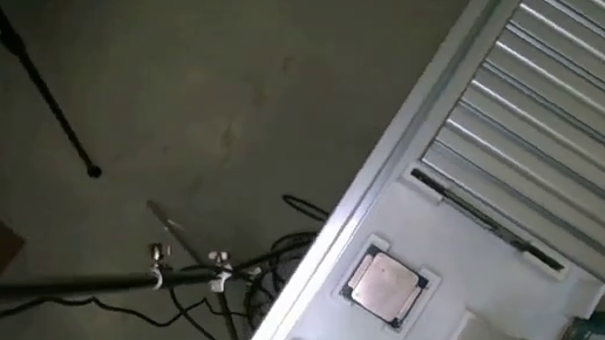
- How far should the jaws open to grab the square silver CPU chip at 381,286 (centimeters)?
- About 5.2 cm.
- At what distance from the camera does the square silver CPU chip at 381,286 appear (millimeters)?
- About 349 mm from the camera.
